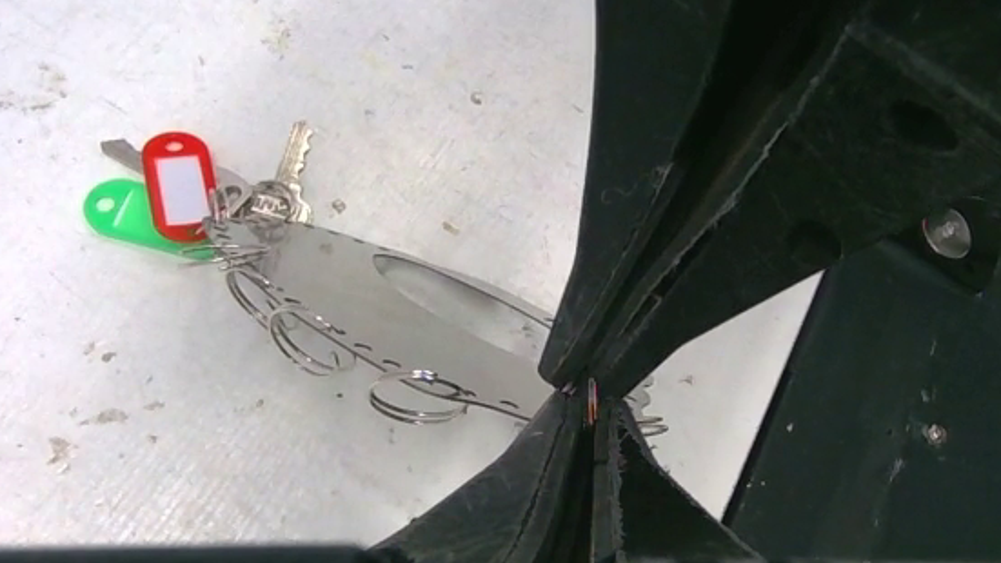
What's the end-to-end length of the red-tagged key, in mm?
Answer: 40
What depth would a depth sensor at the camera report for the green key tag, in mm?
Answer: 274
